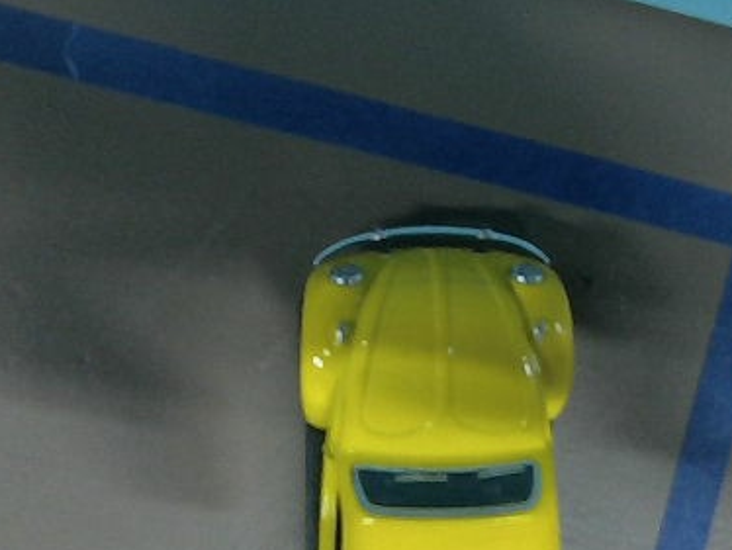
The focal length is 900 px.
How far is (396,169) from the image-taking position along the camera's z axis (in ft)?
0.571

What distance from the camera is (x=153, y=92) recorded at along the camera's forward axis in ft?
0.564

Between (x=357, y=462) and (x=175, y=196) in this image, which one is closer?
(x=357, y=462)

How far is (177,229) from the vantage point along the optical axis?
0.173m

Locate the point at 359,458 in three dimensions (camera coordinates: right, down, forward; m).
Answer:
(-0.001, 0.030, 0.149)

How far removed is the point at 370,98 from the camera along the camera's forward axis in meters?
0.173

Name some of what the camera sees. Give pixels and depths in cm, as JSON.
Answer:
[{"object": "yellow beetle car", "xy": [437, 537], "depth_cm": 14.2}]

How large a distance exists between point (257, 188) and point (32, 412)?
5.9 centimetres

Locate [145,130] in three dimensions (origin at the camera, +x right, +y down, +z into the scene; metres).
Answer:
(-0.041, -0.027, 0.172)

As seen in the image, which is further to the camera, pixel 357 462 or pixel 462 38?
pixel 462 38

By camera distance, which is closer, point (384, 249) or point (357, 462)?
point (357, 462)

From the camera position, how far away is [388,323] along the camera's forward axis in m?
0.152

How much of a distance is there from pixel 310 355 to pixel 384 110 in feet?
0.165

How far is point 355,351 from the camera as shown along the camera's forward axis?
15.2 centimetres

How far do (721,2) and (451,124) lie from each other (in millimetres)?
53

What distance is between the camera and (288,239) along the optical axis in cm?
17.4

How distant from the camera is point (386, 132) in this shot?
0.569ft
